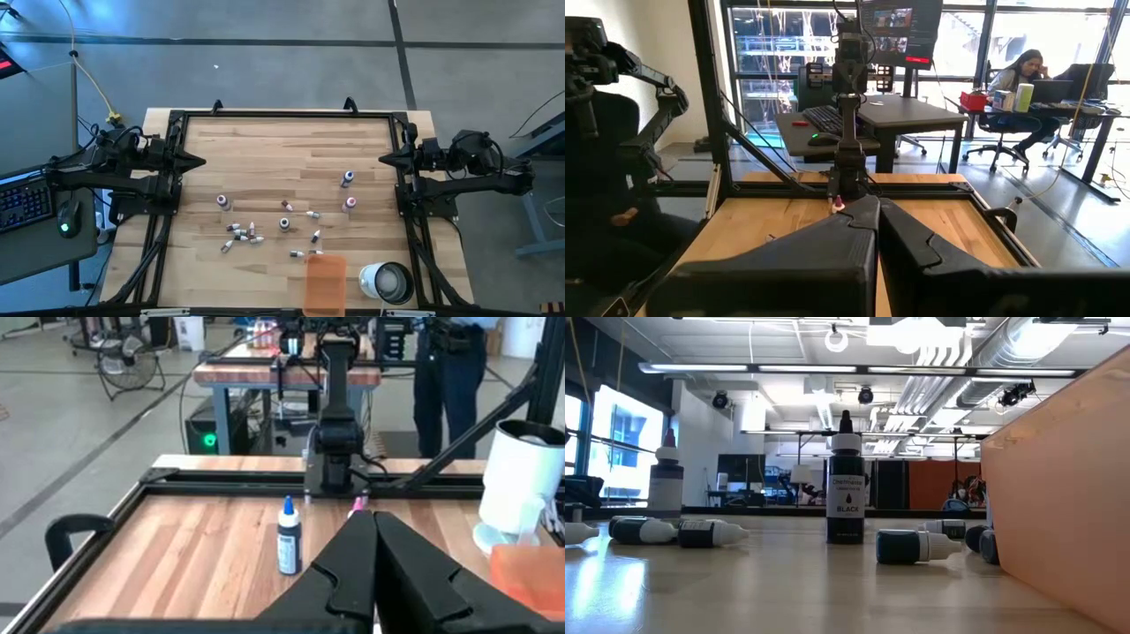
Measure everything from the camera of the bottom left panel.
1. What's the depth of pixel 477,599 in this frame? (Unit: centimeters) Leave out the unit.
6.2
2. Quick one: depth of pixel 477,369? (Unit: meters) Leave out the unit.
1.817
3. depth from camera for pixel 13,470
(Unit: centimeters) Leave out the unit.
288.1
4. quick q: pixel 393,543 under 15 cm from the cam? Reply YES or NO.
YES
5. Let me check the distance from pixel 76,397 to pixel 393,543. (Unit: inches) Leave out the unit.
180.6
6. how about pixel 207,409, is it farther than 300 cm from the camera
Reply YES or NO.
NO
